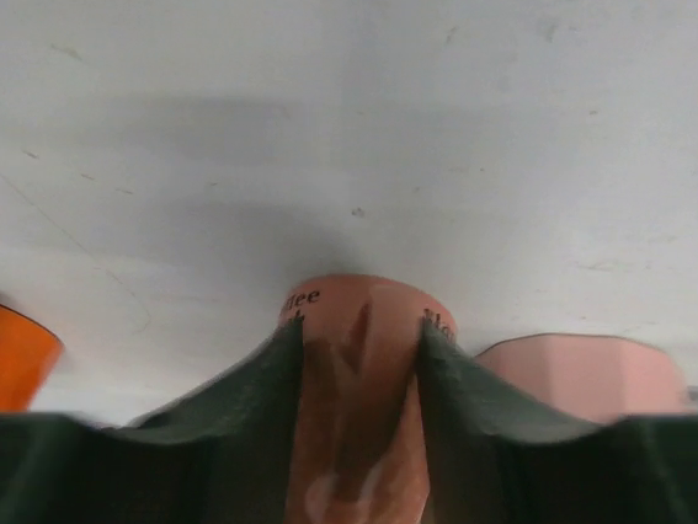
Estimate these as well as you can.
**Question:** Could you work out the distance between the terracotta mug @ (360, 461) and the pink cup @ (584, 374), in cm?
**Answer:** 8.6 centimeters.

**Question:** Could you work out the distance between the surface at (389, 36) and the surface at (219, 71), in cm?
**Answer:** 3.9 centimeters.

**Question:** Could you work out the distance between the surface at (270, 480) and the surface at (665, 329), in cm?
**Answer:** 14.1 centimeters.

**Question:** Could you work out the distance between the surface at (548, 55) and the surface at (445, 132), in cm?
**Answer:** 2.6 centimeters.

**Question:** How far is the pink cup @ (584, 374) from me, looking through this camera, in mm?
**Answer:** 162 millimeters.

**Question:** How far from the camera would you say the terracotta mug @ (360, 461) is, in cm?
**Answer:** 12.9 centimeters.

